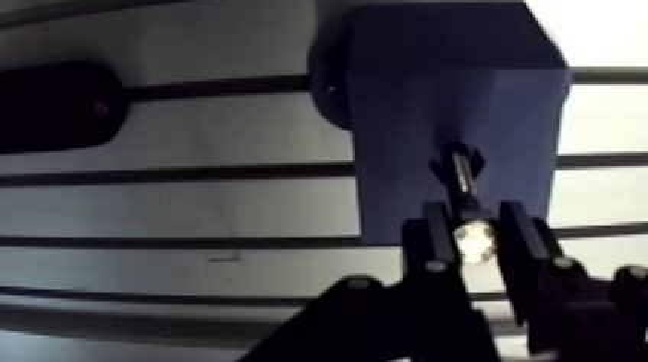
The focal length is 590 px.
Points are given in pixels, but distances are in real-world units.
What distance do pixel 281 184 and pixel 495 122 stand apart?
0.141 metres

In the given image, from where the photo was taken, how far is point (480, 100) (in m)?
0.193

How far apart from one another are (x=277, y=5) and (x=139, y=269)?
19.8 cm

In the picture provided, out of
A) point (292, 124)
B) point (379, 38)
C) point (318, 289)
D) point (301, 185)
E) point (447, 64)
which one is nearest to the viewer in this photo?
point (447, 64)

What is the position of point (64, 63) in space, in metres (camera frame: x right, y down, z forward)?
(-0.133, -0.059, 0.274)

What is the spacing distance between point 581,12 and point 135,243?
0.928 ft

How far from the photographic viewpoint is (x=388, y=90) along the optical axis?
0.194 meters

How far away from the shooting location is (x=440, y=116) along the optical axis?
0.648 ft

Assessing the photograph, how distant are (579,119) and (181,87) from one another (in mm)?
200

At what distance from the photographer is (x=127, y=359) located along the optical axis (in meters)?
0.404

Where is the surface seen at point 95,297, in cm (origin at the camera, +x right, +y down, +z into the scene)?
(-16.2, 8.2, 38.8)

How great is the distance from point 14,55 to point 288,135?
0.505 ft

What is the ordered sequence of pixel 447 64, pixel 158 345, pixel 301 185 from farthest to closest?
1. pixel 158 345
2. pixel 301 185
3. pixel 447 64

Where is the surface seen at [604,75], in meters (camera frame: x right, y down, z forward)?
(0.136, -0.051, 0.260)

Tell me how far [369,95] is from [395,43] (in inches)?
1.12

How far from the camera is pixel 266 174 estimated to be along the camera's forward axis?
0.310m

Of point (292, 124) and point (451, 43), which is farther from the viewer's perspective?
point (292, 124)

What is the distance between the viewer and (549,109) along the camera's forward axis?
0.192 m

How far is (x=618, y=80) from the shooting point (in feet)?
0.843

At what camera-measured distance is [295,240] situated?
33.9cm

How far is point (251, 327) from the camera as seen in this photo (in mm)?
382

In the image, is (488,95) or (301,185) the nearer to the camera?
(488,95)

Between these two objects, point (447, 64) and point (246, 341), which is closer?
point (447, 64)
